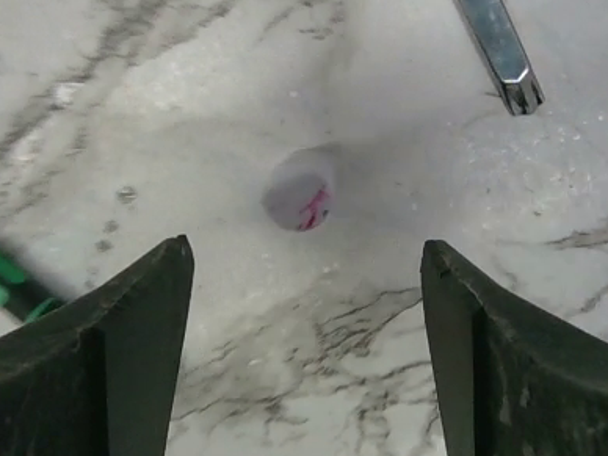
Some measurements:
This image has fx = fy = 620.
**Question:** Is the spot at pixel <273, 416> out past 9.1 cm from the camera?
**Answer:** Yes

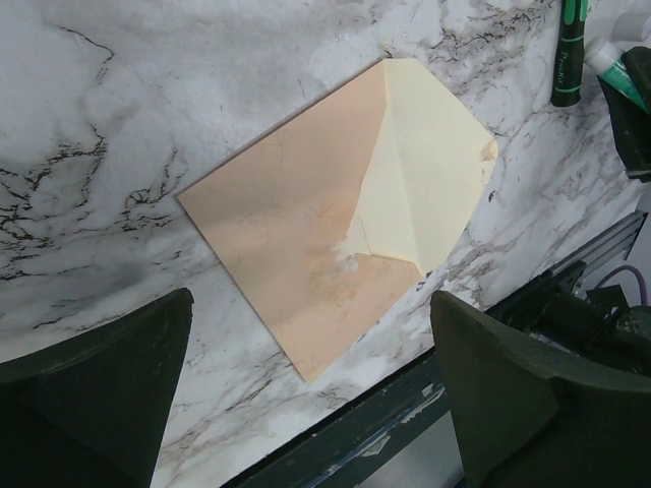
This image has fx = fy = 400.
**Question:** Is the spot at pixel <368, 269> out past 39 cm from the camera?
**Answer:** No

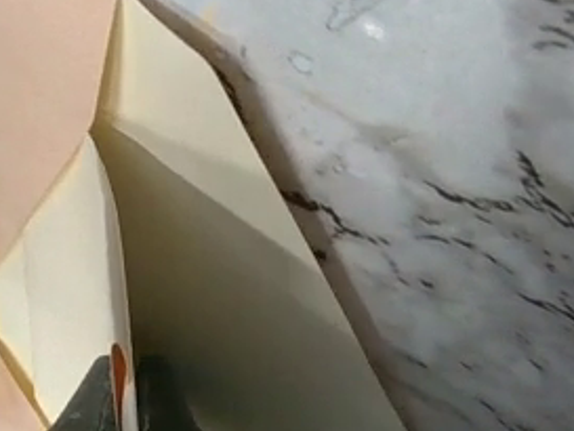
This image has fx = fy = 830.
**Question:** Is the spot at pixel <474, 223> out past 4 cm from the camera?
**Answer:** Yes

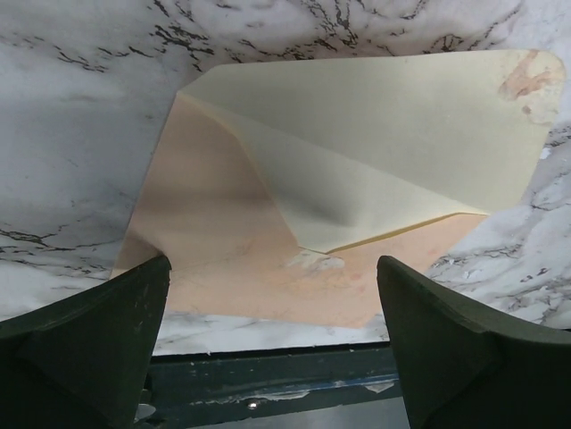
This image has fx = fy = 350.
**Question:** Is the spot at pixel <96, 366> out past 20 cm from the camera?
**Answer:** No

